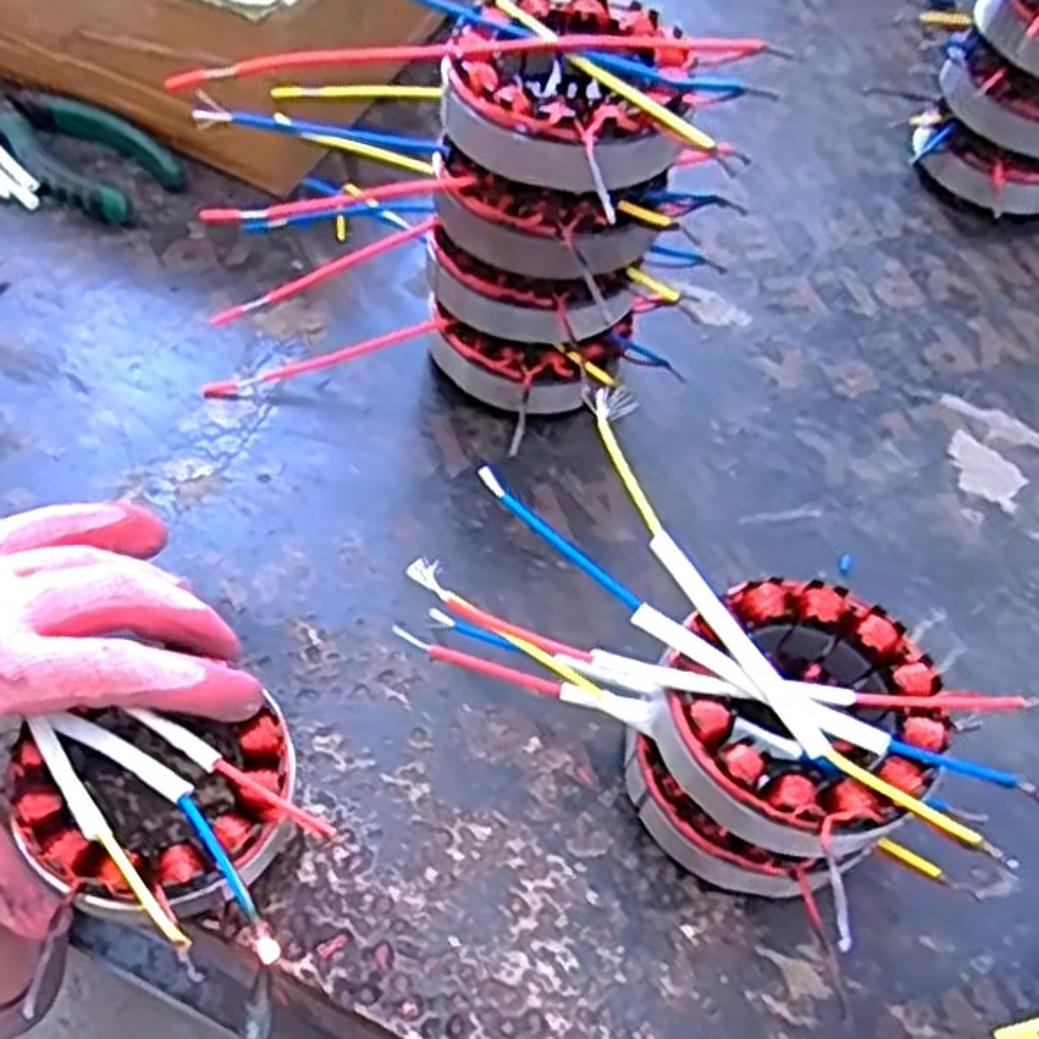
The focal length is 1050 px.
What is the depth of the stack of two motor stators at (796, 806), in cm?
34.5
